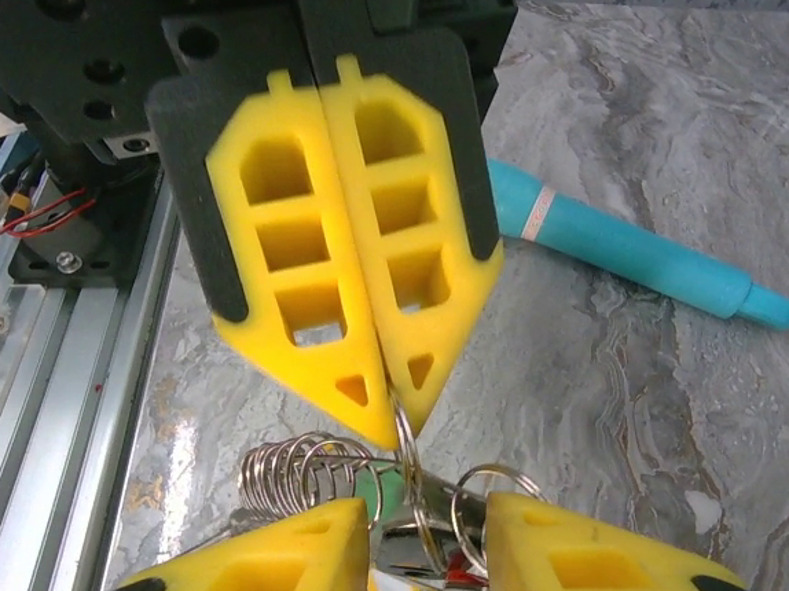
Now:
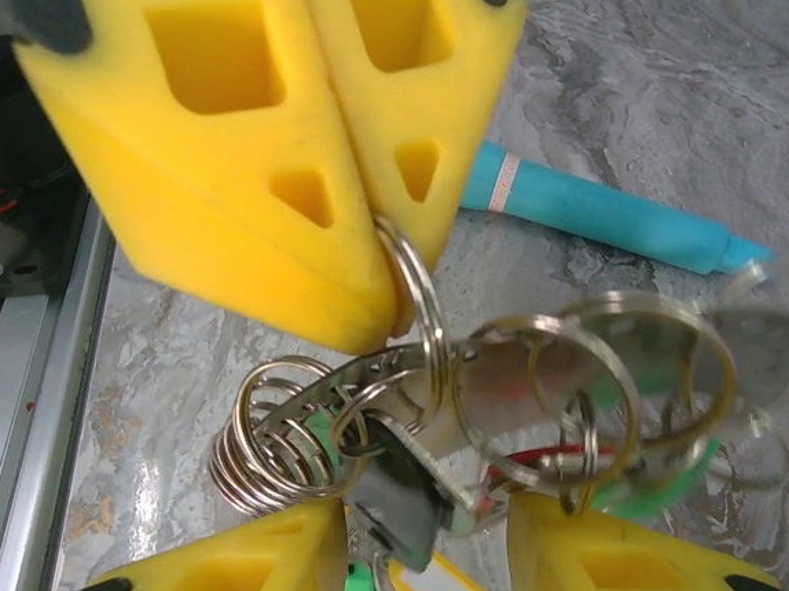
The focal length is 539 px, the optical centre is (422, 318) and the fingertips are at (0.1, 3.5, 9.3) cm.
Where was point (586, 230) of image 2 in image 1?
[612, 265]
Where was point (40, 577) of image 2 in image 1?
[100, 540]
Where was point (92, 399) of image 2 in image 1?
[151, 388]
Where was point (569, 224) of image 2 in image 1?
[597, 259]
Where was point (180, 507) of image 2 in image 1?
[220, 493]
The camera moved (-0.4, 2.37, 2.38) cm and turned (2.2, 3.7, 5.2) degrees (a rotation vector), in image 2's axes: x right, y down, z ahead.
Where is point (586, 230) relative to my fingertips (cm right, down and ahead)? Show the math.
In image 1: (612, 265)
Lens distortion: small
With the camera's turn undone = (612, 265) rotated by (-2.2, -3.7, -5.2) degrees = (569, 272)
Parallax in y = 272 − 230 = 42 px
Pixels from centre = 272 − 318 = -46 px
Depth = (focal length × move down − pixels from centre × move ahead) / parallax = (539 × 2.37 − (-46) × 2.38) / 42 = (1277.43 − (-109.48)) / 42 = 1386.91 / 42 = 33.0 cm
Right of the camera = (x − centre x) × depth / focal length = (586 − 422) × 33.0 / 539 = 10.0 cm
Down from the camera = (y − centre y) × depth / focal length = (230 − 318) × 33.0 / 539 = -5.4 cm
Offset = (right, down, depth) − fingertips = (10.0, -5.4, 33.0) − (0.1, 3.5, 9.3) = (9.9, -8.9, 23.7) cm
If I closed now, would that point be between the fingertips? no
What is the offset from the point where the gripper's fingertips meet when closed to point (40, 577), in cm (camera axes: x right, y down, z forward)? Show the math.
In image 1: (100, 540)
Lens distortion: small
With the camera's turn undone = (100, 540) rotated by (-2.2, -3.7, -5.2) degrees = (68, 606)
Parallax in y = 606 − 577 = 29 px
Pixels from centre = 606 − 318 = 288 px
Depth = (focal length × move down − pixels from centre × move ahead) / parallax = (539 × 2.37 − 288 × 2.38) / 29 = (1277.43 − 685.44) / 29 = 591.99 / 29 = 20.4 cm
Right of the camera ≈ -14.6 cm
Down from the camera ≈ 10.0 cm
Offset = (right, down, depth) − fingertips = (-14.6, 10.0, 20.4) − (0.1, 3.5, 9.3) = (-14.7, 6.5, 11.1) cm
If I closed now, would that point be between the fingertips? no
